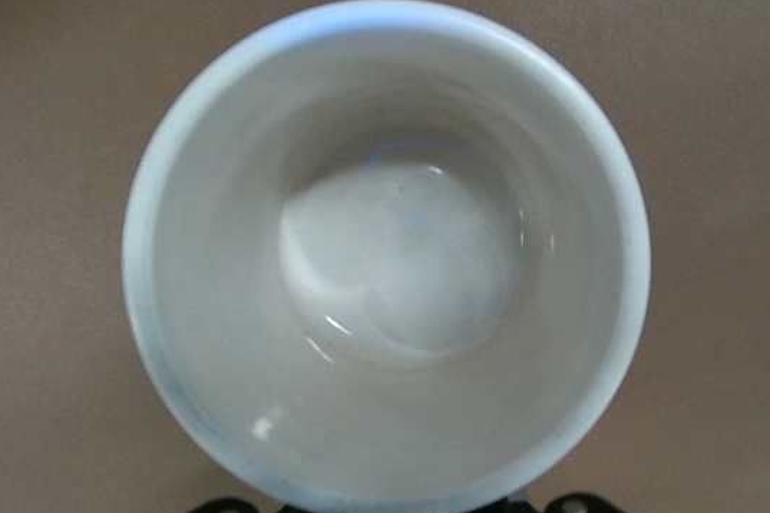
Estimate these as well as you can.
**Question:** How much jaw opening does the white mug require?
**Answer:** Approx. 9.8cm

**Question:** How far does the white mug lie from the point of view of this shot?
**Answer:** Approx. 17.2cm

